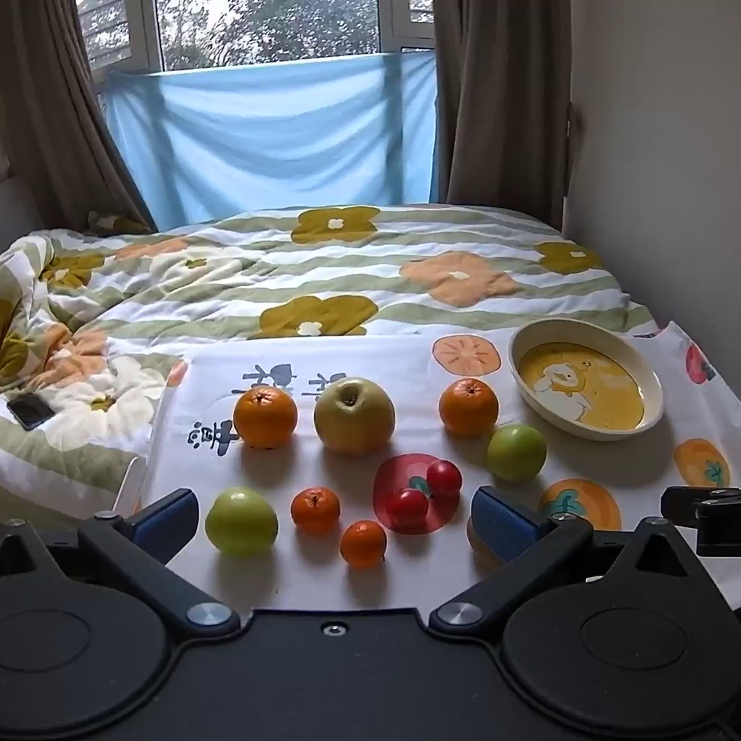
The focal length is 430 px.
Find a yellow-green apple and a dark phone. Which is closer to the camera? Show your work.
Yellow-green apple: at (354, 415), depth ≈ 36.6 cm
Dark phone: at (30, 411), depth ≈ 75.0 cm
Compare the depths: 36.6 < 75.0
Answer: yellow-green apple
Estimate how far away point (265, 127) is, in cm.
142.2
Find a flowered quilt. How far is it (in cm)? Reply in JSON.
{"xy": [342, 268], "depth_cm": 107.1}
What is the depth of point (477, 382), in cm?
40.0
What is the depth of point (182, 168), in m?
1.50
